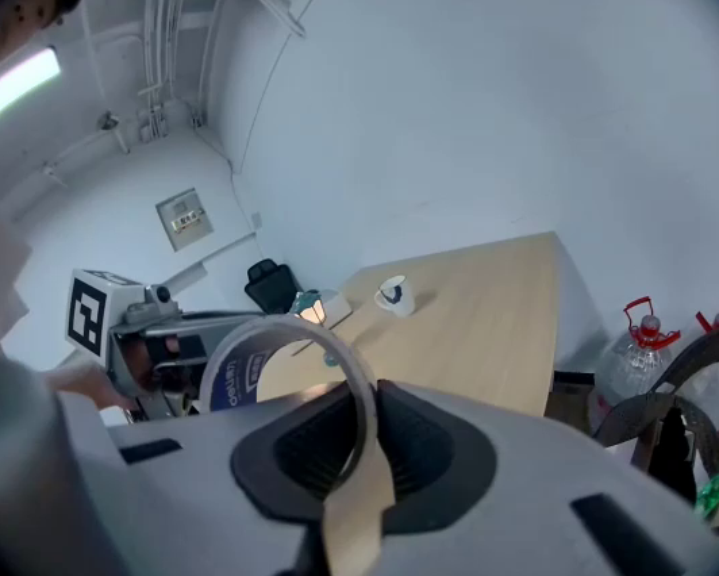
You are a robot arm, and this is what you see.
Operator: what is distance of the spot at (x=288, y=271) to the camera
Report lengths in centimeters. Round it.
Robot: approximately 218 cm
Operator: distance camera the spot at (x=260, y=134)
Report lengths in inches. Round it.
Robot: approximately 50 in
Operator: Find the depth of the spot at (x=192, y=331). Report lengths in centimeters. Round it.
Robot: approximately 13 cm
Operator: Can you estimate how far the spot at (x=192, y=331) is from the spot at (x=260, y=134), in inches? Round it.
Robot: approximately 71 in
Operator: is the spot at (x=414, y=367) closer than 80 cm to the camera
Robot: yes
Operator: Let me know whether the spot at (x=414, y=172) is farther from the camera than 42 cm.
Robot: yes
